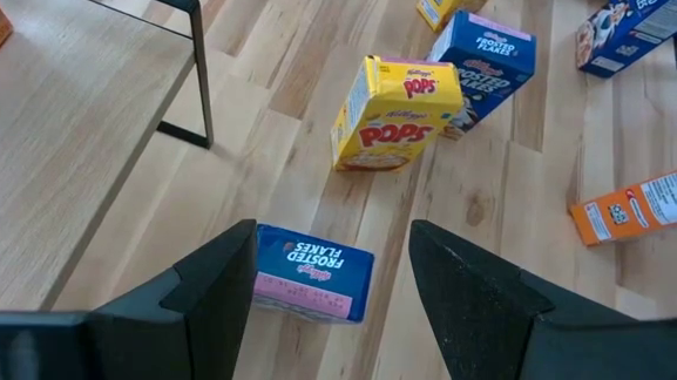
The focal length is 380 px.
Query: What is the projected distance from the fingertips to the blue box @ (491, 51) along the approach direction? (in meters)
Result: Approximately 0.222 m.
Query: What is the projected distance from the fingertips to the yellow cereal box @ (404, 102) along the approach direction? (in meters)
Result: Approximately 0.180 m.
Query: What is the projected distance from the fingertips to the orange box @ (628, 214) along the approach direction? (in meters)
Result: Approximately 0.212 m.
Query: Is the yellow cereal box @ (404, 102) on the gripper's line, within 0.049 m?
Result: no
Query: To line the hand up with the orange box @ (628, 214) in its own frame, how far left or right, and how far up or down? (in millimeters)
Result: Shift 284 mm to the right and 97 mm down.
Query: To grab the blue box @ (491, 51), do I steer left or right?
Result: From what I can see, right.
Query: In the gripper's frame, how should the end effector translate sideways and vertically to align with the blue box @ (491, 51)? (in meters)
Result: Aligning the claw with the blue box @ (491, 51) in the end effector's frame takes 0.139 m to the right and 0.043 m up.
